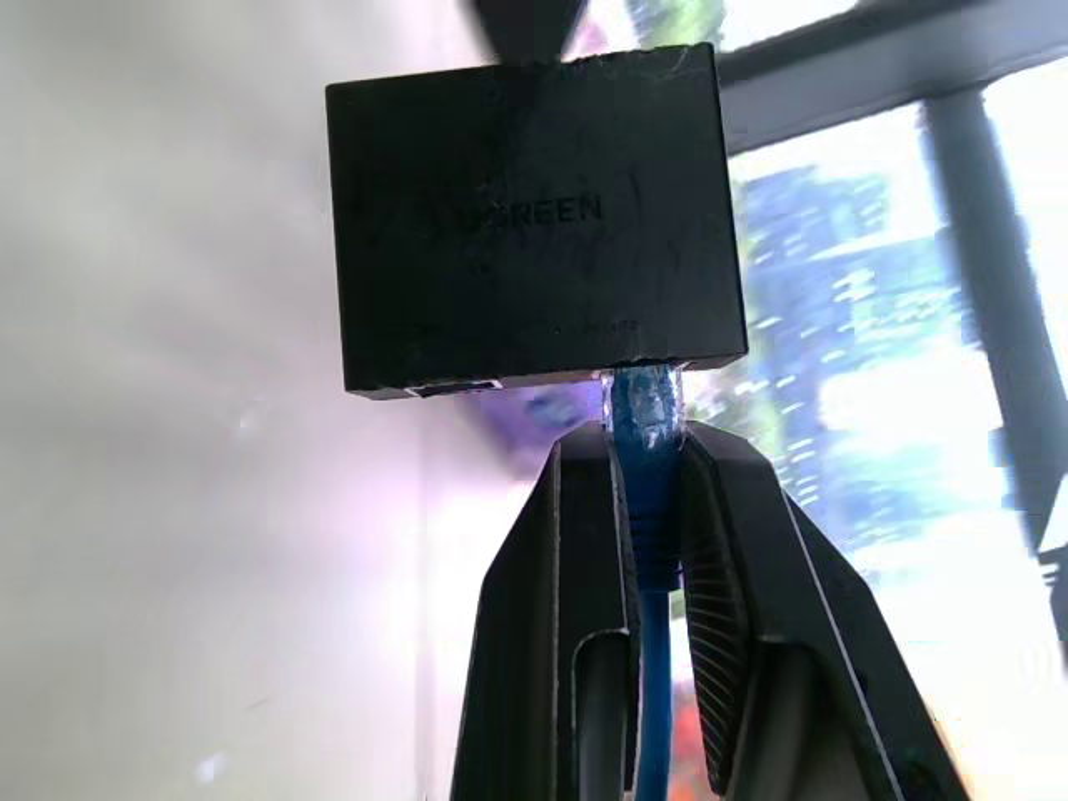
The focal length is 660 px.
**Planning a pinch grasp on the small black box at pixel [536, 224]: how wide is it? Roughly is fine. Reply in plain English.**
The physical width of the small black box at pixel [536, 224] comes out to 2 in.

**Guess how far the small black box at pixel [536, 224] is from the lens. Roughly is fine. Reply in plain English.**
The small black box at pixel [536, 224] is at a depth of 3 in.

